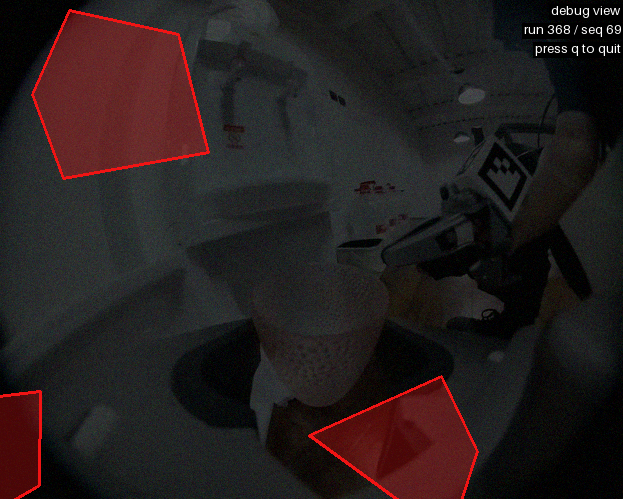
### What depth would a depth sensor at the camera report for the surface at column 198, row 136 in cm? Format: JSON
{"estimate_cm": 13.7}

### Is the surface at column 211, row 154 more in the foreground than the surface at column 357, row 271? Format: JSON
{"estimate": false}

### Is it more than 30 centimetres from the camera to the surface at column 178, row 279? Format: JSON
{"estimate": false}

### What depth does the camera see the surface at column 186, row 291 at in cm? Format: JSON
{"estimate_cm": 14.0}

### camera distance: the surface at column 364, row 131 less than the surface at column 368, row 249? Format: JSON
{"estimate": false}

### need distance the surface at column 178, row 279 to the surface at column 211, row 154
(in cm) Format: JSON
{"estimate_cm": 17.0}

